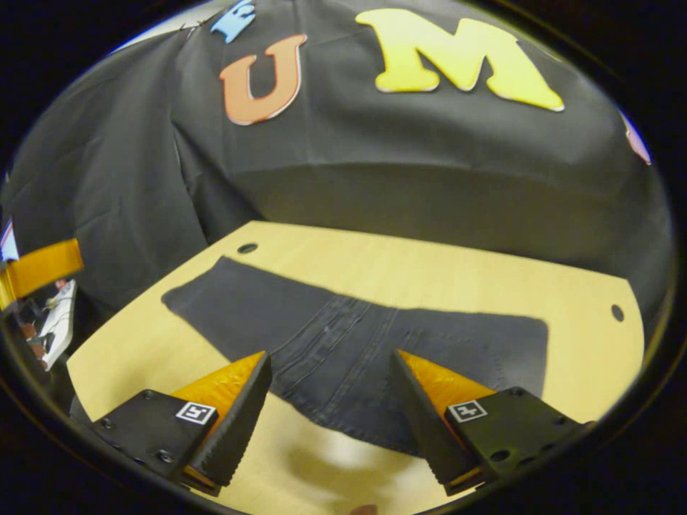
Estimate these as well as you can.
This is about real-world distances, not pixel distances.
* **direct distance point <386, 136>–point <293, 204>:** 332mm
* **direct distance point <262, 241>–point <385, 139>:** 422mm
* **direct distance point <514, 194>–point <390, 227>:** 310mm
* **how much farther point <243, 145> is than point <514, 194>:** 172mm
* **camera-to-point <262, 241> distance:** 593mm
